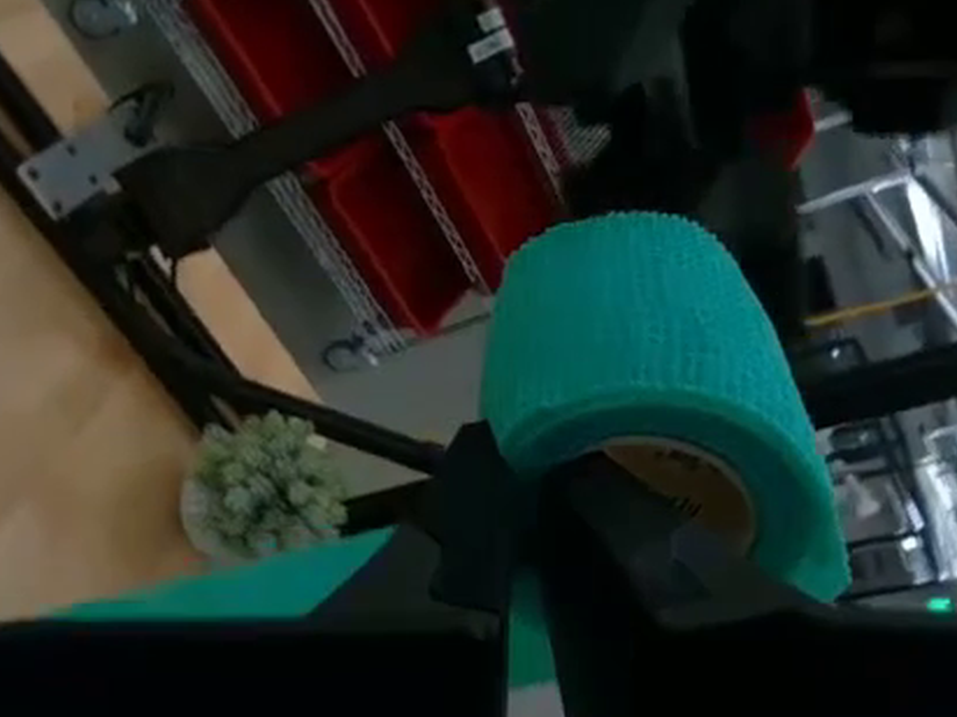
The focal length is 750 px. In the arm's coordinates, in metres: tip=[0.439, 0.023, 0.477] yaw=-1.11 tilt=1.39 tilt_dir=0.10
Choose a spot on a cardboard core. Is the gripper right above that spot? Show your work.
Cardboard core: pixel (704, 486)
Spot straight below the gripper: (517, 453)
Gap right in the picture ≈ 0.003 m
Gap up in the picture ≈ -0.013 m
Picture right, in the arm's axes = (cos(yaw), sin(yaw)) = (cos(-1.11), sin(-1.11)) = (0.445, -0.896)
Picture up, in the arm's axes = (-sin(yaw), cos(yaw)) = (0.896, 0.445)
Move = gap right × picture right + gap up × picture up = 0.003 × (0.445, -0.896) + (-0.013) × (0.896, 0.445) = (-0.010, -0.008) m
Goal = tip + move = (0.439, 0.023) + (-0.010, -0.008) = (0.429, 0.015) m
Length of the move = √((-0.010)² + (-0.008)²) = 0.013 m
Lined up (within 0.02 m)? 0.013 < 0.02, so yes
